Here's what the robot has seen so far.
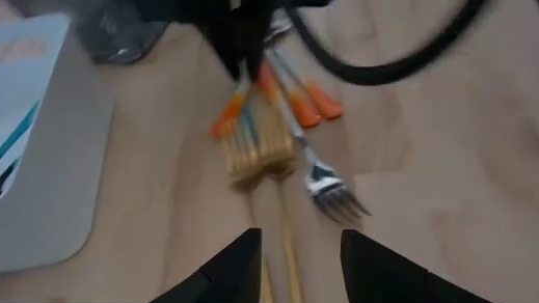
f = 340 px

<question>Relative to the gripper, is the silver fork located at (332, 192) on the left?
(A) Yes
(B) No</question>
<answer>B</answer>
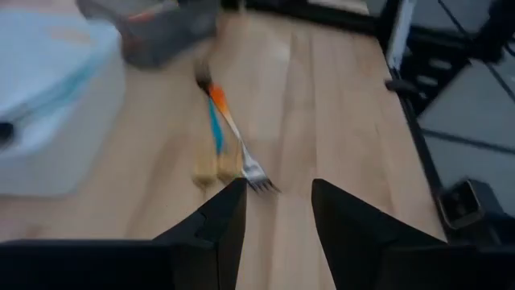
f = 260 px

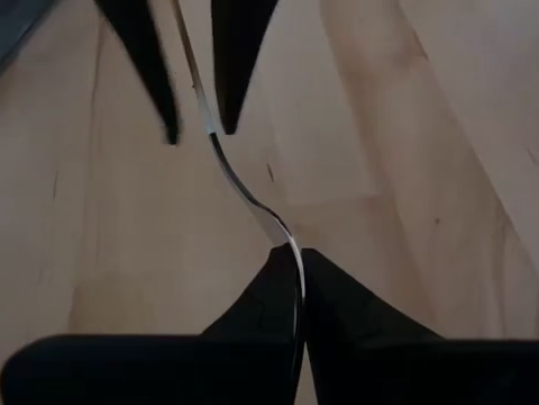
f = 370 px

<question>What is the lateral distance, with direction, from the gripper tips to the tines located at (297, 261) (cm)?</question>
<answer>left 0.2 cm</answer>
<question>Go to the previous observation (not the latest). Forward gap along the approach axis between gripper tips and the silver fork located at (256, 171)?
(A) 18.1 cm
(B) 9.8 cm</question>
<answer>A</answer>
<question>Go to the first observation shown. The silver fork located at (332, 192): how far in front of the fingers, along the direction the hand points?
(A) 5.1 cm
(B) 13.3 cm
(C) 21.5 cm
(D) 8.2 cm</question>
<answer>B</answer>
